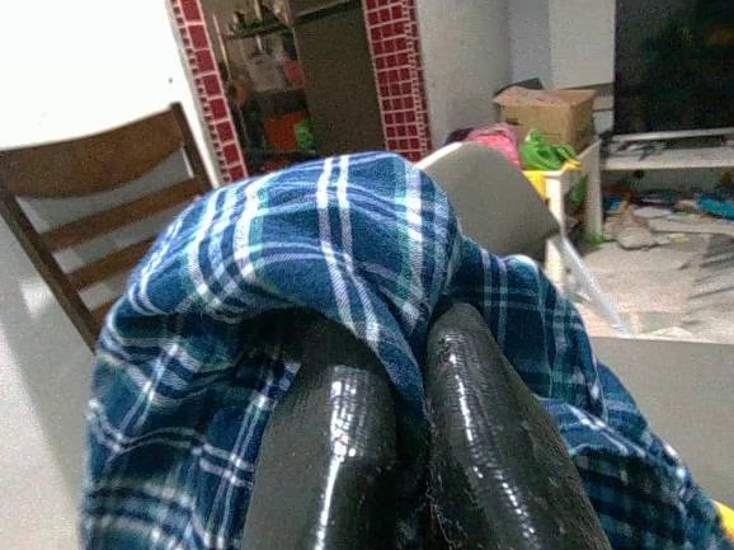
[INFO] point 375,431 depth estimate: 6.0 cm
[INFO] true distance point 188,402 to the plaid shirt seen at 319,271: 4.9 cm
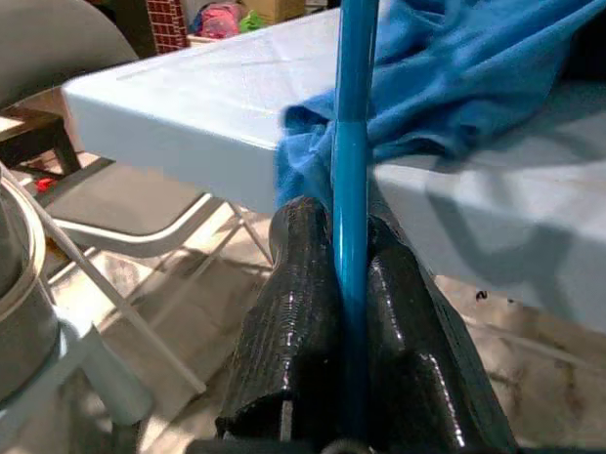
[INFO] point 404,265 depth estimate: 7.2 cm
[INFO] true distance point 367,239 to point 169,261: 125.0 cm
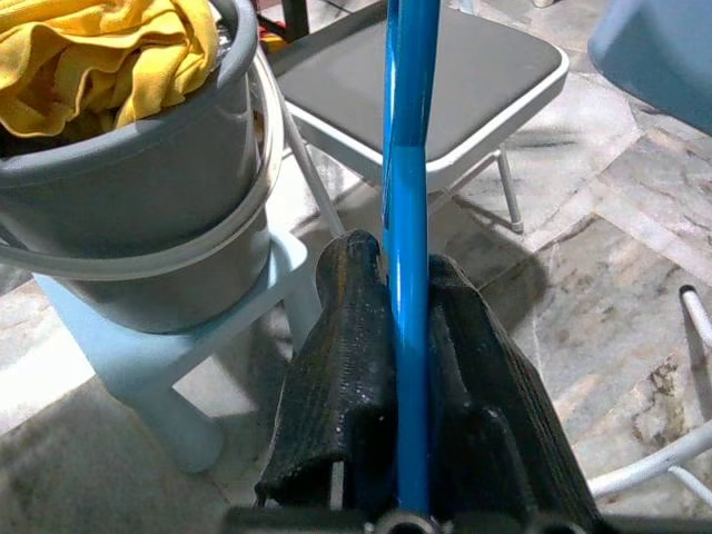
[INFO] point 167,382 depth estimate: 55.0 cm
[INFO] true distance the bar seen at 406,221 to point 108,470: 85.6 cm
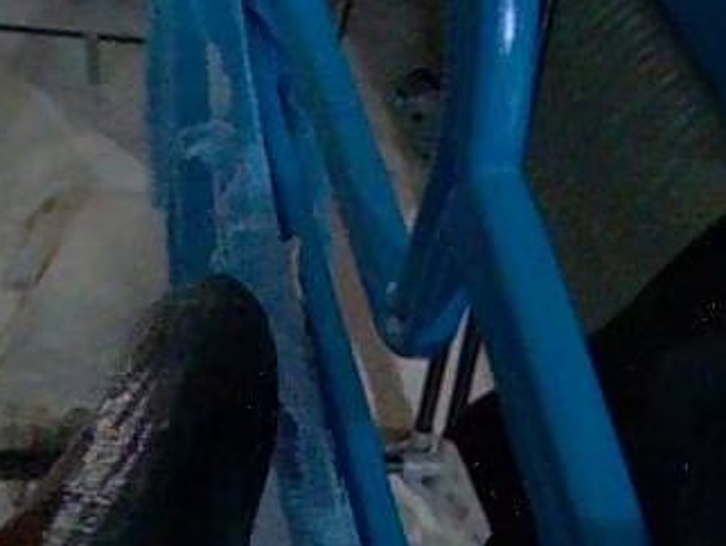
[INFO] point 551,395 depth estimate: 8.5 cm
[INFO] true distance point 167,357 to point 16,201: 101.1 cm
